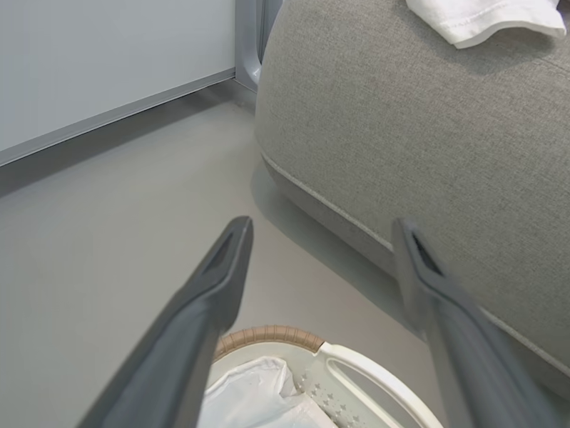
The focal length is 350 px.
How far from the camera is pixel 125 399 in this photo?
0.057 metres

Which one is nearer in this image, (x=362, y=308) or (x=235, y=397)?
(x=235, y=397)

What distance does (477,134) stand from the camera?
247 mm

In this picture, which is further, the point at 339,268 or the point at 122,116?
the point at 122,116

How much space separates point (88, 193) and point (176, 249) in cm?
16.0

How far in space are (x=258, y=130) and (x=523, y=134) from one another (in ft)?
0.923

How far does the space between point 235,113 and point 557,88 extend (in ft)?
1.807

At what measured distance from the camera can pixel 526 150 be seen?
23.1cm

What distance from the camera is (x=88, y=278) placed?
16.51 inches

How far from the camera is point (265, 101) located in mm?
385

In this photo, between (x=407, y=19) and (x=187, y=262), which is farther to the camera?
(x=187, y=262)

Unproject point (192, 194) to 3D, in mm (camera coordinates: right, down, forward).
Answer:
(-135, -29, 524)

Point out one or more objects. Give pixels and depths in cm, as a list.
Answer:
- baseboard (33,143): 45.7 cm
- seat (533,177): 23.4 cm

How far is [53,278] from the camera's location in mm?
413

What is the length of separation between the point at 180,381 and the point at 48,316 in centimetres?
40.6

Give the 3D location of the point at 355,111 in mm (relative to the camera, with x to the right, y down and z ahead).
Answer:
(64, -92, 304)

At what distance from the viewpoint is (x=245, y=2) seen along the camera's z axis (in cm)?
56.3

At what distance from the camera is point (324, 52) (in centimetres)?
30.5
